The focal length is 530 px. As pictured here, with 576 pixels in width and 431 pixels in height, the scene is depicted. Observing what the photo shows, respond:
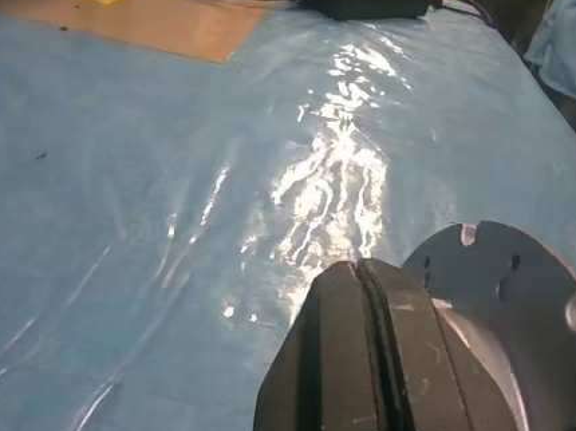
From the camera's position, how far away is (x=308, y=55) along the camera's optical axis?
0.54 m

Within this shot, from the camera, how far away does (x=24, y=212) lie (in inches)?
10.36

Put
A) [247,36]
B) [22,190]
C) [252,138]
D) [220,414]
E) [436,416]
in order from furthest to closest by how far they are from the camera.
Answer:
[247,36] → [252,138] → [22,190] → [220,414] → [436,416]

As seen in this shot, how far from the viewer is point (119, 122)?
35.8cm

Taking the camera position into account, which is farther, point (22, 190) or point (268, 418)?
point (22, 190)

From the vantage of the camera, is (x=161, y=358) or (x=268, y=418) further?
(x=161, y=358)

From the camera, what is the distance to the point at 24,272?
22.9cm

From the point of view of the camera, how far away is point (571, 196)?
0.39 m

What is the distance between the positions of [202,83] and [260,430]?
40.1 cm

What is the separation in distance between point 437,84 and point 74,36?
351 millimetres

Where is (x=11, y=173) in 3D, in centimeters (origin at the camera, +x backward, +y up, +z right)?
(-29.0, 2.3, -15.1)

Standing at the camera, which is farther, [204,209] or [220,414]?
[204,209]

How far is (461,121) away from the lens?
46.8cm

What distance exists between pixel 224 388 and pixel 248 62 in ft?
1.18

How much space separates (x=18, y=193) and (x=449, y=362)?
10.39 inches

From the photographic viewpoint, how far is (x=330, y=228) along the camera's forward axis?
0.30 metres

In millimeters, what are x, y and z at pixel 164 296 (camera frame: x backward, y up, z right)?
(-232, -36, -54)

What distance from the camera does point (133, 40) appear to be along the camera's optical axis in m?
0.49

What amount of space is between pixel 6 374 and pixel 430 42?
2.101 feet

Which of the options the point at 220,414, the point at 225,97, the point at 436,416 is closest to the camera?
the point at 436,416

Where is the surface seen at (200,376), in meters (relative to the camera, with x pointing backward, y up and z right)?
(-0.200, -0.062, -0.033)

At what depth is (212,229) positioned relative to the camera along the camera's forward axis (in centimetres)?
27.7

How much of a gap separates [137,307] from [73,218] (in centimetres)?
7.1
